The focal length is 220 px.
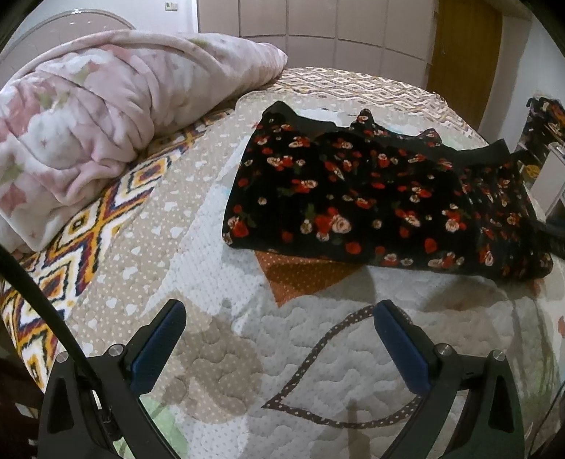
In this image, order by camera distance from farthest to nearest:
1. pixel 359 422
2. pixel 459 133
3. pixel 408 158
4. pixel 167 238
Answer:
pixel 459 133
pixel 408 158
pixel 167 238
pixel 359 422

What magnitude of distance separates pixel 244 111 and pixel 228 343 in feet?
1.647

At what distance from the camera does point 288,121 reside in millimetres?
303

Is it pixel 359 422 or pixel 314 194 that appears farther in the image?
pixel 314 194

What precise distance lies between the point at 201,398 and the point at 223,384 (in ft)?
0.067

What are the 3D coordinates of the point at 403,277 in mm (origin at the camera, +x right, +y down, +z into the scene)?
(117, 46, 190)

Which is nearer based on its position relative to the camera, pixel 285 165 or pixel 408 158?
pixel 285 165

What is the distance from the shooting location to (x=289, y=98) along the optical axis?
1.828 ft

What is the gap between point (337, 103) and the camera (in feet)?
1.776

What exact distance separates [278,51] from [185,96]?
83.8cm

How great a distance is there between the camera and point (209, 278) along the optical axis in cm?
19.0

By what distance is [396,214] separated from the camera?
0.594 feet

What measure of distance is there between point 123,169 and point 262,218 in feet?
1.034

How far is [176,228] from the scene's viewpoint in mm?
226

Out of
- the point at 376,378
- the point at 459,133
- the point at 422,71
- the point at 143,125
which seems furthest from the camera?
the point at 422,71

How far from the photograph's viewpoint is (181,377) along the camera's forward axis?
128mm

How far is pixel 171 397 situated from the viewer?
0.374 feet

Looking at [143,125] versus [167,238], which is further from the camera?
[143,125]

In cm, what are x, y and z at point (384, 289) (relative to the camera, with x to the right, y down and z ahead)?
(9.3, 5.3, 18.3)

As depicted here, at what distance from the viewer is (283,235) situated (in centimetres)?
18.5

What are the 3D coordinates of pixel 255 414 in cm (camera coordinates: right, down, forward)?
(-1.8, 12.4, 11.2)

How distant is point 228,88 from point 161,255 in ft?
1.541

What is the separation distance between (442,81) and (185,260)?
3.145m
